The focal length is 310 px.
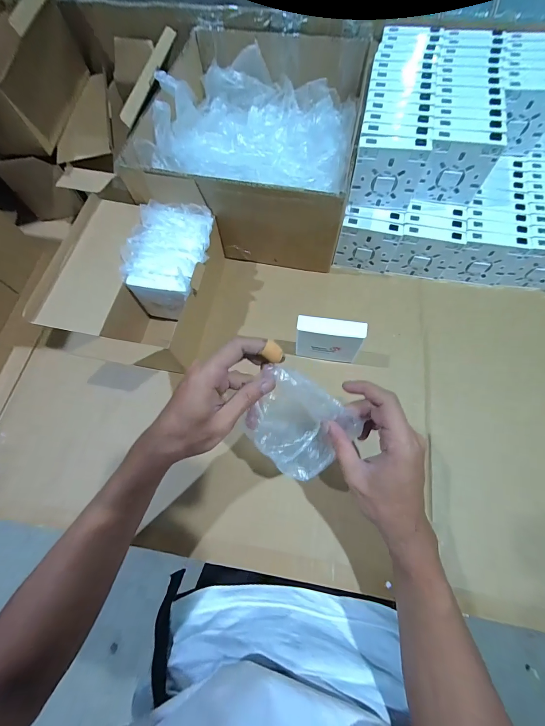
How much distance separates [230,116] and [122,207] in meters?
0.272

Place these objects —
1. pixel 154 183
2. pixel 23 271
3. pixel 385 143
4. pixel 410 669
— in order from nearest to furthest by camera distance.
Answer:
pixel 410 669
pixel 385 143
pixel 154 183
pixel 23 271

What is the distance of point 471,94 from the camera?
399 mm

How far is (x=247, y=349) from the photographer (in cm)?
27.7

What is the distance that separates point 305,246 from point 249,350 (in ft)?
0.869

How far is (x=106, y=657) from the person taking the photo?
0.911 metres

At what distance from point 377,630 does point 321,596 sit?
7.4 centimetres

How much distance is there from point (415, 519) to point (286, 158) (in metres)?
0.522

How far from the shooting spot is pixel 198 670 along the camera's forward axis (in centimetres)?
33.6

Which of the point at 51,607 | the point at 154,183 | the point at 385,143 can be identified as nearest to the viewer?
the point at 51,607

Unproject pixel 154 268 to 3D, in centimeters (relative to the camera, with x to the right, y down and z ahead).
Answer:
(-15.6, -12.6, 40.6)

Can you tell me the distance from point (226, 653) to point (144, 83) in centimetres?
73.4

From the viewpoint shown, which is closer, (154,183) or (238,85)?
(154,183)

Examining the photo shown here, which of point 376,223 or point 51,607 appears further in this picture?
point 376,223

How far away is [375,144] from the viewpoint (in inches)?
14.79

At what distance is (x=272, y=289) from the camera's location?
0.511 metres

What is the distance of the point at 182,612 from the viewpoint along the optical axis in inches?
15.90

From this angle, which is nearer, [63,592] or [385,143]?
[63,592]

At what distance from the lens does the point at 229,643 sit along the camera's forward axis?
13.61 inches

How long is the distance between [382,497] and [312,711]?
21.3 centimetres

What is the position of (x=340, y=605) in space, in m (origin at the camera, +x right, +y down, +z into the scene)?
(0.088, 0.313, 0.394)

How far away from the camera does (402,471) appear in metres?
0.258

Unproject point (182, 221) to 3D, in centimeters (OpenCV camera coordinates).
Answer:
(-12.7, -19.9, 42.9)
